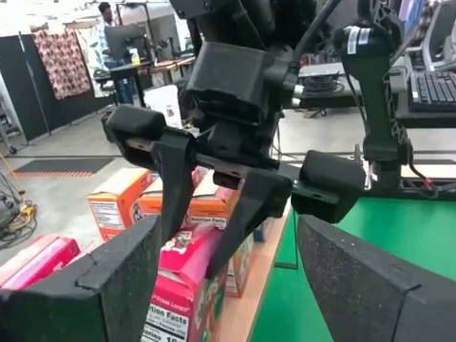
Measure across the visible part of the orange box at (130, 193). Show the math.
Physical span ≈ 8.3 cm
Edges: (95, 219), (153, 177)
Span in the image = √((153 - 95)² + (219 - 177)²) = 72 px
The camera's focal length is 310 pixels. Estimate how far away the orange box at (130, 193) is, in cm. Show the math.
Depth = focal length × physical span / span in the image = 310 × 8.3 / 72 = 35.7 cm
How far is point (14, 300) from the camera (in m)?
0.04
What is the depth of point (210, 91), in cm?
18.8
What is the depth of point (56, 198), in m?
3.11
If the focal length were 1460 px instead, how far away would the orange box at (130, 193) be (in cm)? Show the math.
Depth = focal length × physical span / span in the image = 1460 × 8.3 / 72 = 168.3 cm
